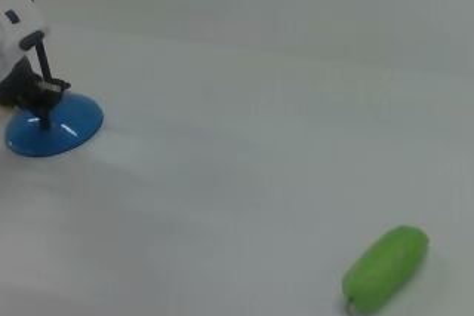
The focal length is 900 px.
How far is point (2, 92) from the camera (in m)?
1.108
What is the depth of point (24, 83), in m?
1.126
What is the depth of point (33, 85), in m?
1.145
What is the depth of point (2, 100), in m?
1.124
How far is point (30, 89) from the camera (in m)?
1.151
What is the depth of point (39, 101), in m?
1.212
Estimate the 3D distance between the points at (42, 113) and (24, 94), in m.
0.081
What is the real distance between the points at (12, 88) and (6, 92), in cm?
0.9
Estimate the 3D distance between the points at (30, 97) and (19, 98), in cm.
1.8
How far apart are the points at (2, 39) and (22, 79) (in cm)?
8.3
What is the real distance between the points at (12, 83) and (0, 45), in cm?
7.4
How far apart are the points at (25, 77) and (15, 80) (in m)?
0.021
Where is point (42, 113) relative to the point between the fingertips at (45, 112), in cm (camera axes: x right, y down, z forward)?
0.2, 0.1, -2.5
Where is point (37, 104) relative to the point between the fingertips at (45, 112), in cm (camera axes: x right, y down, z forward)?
0.4, -1.1, -5.7
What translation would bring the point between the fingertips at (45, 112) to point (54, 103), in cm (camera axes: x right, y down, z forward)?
3.1, -1.3, -7.9
